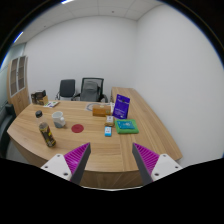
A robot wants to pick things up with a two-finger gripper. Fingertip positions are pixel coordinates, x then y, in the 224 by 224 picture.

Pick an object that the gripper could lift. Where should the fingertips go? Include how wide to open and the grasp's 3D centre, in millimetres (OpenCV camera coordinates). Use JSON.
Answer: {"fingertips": [[103, 132], [112, 132]], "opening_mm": 61, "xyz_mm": [-31, 141, 582]}

